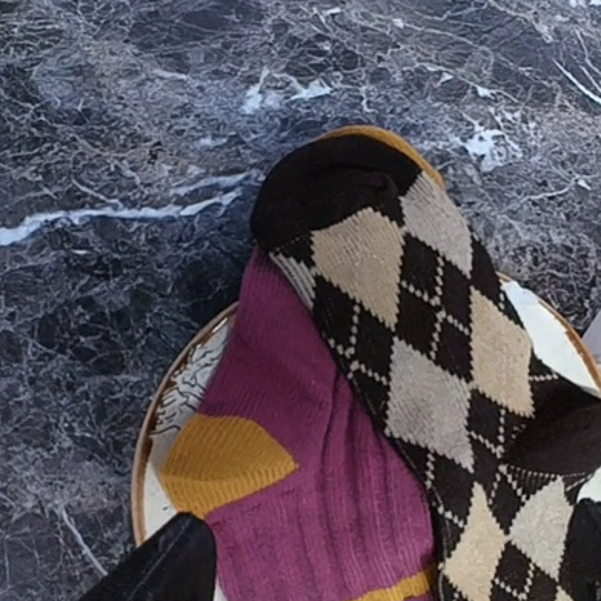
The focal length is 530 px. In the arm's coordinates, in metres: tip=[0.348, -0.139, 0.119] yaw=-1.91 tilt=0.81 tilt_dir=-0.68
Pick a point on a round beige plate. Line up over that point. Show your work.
Round beige plate: at (558, 346)
Going straight down, the gripper lands at: (305, 491)
Offset right in the picture ≈ 0.105 m
Offset up in the picture ≈ 0.054 m
Picture right, in the arm's axes = (cos(yaw), sin(yaw)) = (cos(-1.91), sin(-1.91)) = (-0.333, -0.943)
Picture up, in the arm's axes = (-sin(yaw), cos(yaw)) = (0.943, -0.333)
Move = offset right × picture right + offset up × picture up = 0.105 × (-0.333, -0.943) + 0.054 × (0.943, -0.333) = (0.016, -0.117) m
Goal = tip + move = (0.348, -0.139) + (0.016, -0.117) = (0.364, -0.256) m
Length of the move = √(0.016² + (-0.117)²) = 0.118 m
Lined up before moving (within 0.02 m)? 0.118 ≥ 0.02, so no
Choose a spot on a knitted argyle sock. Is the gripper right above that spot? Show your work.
Knitted argyle sock: at (501, 438)
Going straight down, the gripper lands at: (305, 491)
Offset right in the picture ≈ 0.075 m
Offset up in the picture ≈ 0.017 m
Picture right, in the arm's axes = (cos(yaw), sin(yaw)) = (cos(-1.91), sin(-1.91)) = (-0.333, -0.943)
Picture up, in the arm's axes = (-sin(yaw), cos(yaw)) = (0.943, -0.333)
Move = offset right × picture right + offset up × picture up = 0.075 × (-0.333, -0.943) + 0.017 × (0.943, -0.333) = (-0.009, -0.076) m
Goal = tip + move = (0.348, -0.139) + (-0.009, -0.076) = (0.339, -0.215) m
Length of the move = √((-0.009)² + (-0.076)²) = 0.077 m
Lined up (within 0.02 m)? 0.077 ≥ 0.02, so no
